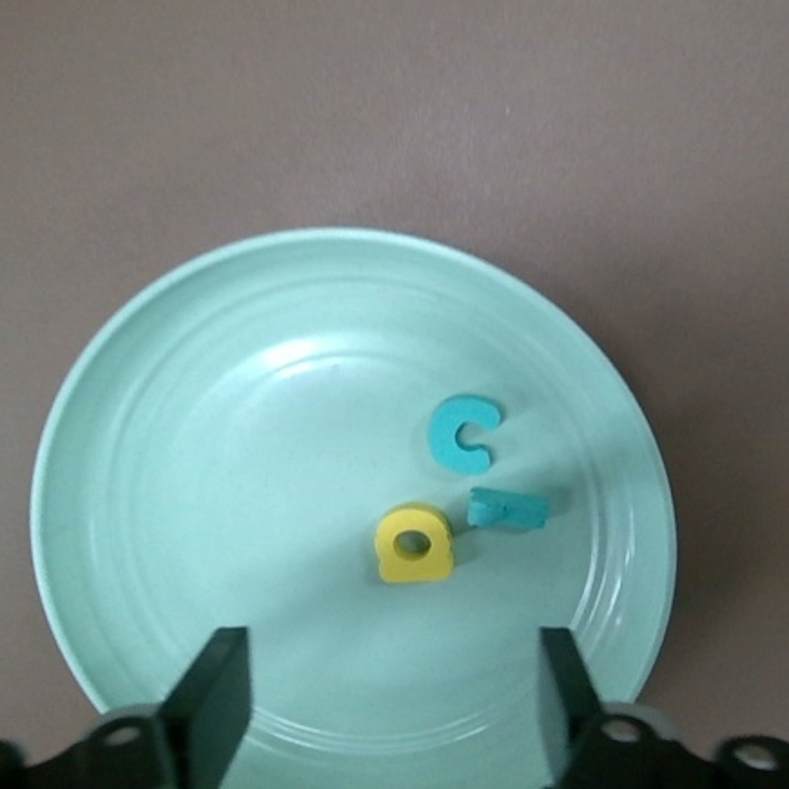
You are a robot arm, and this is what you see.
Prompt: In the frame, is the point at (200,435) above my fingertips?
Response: Yes.

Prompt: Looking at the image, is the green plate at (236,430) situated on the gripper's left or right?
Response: Left.

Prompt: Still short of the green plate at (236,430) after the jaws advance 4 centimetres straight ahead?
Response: Yes.

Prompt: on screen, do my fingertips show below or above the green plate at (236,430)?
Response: Below.

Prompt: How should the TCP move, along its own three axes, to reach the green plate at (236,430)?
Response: Left: 5.5 centimetres, up: 4.4 centimetres, forward: 6.7 centimetres.

